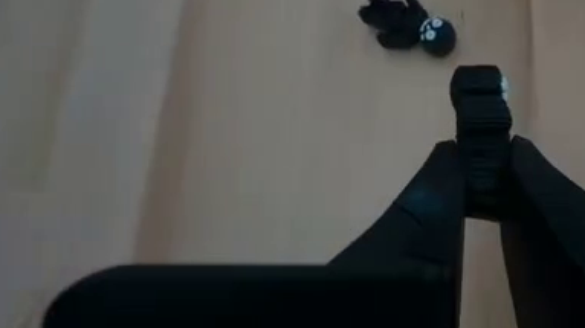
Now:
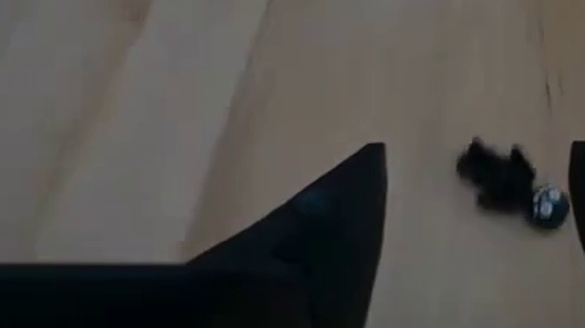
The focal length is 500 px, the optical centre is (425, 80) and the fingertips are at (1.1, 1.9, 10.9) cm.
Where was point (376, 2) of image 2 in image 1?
out of view
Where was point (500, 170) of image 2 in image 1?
[394, 12]
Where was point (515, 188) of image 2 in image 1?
[406, 23]
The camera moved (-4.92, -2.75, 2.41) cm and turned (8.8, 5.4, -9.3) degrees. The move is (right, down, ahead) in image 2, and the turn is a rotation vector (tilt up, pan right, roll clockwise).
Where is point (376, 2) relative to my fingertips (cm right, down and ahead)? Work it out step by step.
In image 1: out of view, so can't triangulate
Estimated depth ≈ 19.4 cm
Right of the camera = (x - centre x) · depth / focal length = (376 - 425) · 19.4 / 500 = -1.9 cm
Down from the camera = (y - centre y) · depth / focal length = (2 - 80) · 19.4 / 500 = -3.0 cm
Offset = (right, down, depth) - fingertips = (-1.9, -3.0, 19.4) - (1.1, 1.9, 10.9) = (-3.0, -4.9, 8.5) cm
Would the fingertips close on that exact spot? no
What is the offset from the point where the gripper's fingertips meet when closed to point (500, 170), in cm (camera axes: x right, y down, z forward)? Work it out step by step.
In image 1: (394, 12)
Lens distortion: small
Without the rotation = (394, 12) rotated by (-8.8, -5.4, 9.3) degrees = (352, 81)
Disparity in x = 352 - 500 = -148 px
Pixels from centre = 352 - 425 = -73 px
Depth = (focal length · move right - pixels from centre · move ahead) / disparity = (500 · (-4.92) - (-73) · 2.41) / (-148) = (-2460 - (-175.93)) / (-148) = -2284.07 / (-148) = 15.4 cm
Right of the camera = (x - centre x) · depth / focal length = (500 - 425) · 15.4 / 500 = 2.3 cm
Down from the camera = (y - centre y) · depth / focal length = (170 - 80) · 15.4 / 500 = 2.8 cm
Offset = (right, down, depth) - fingertips = (2.3, 2.8, 15.4) - (1.1, 1.9, 10.9) = (1.2, 0.9, 4.5) cm
Would the fingertips close on that exact spot? no
